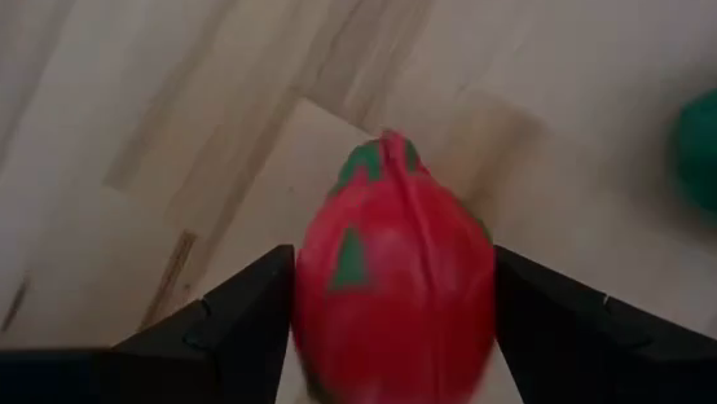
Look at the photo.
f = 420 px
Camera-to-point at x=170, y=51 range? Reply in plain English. Estimated at 108 mm.
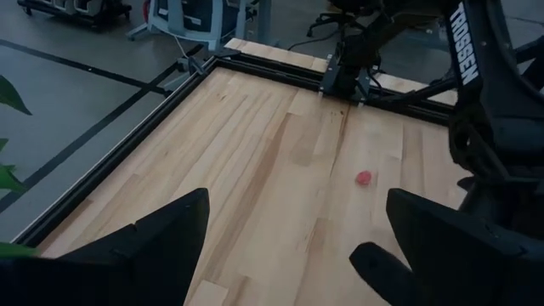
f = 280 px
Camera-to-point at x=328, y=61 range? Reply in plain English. Estimated at 862 mm.
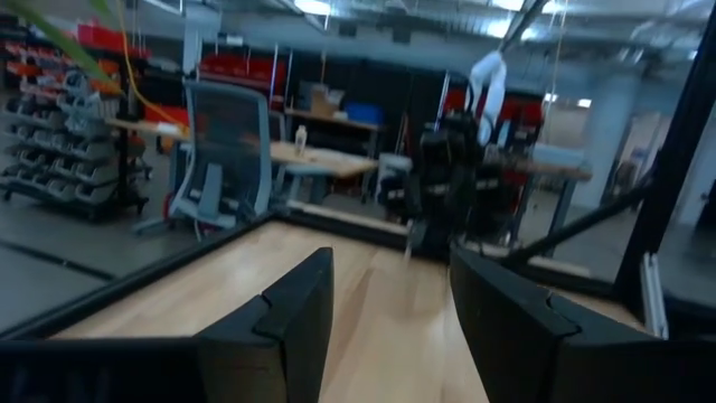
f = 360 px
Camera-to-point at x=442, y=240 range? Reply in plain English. Estimated at 752 mm.
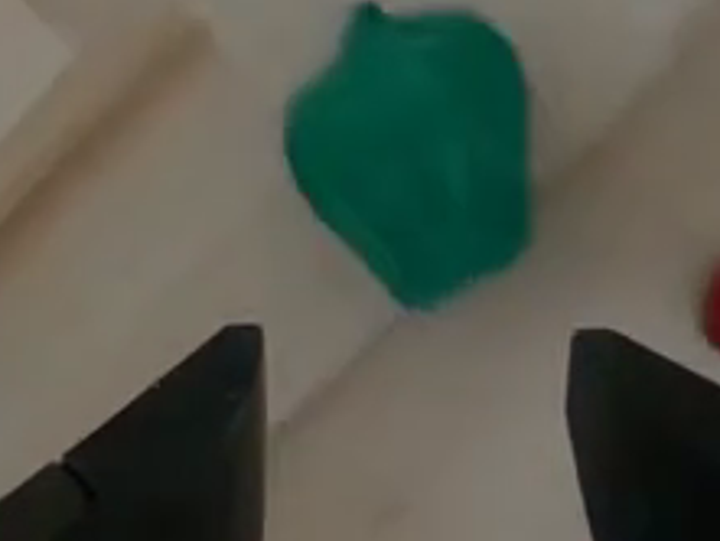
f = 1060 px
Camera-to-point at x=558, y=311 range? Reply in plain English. Estimated at 229 mm.
